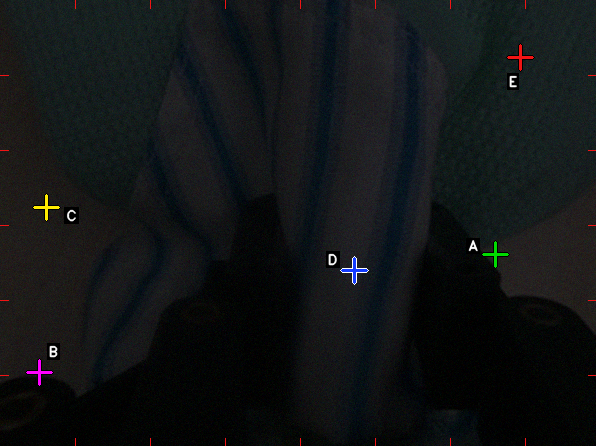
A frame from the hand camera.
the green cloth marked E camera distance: 9.1 centimeters.
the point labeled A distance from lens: 12.6 centimeters.
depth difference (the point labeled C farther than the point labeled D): 4.5 centimeters.
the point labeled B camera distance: 12.0 centimeters.
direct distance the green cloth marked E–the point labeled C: 11.6 centimeters.
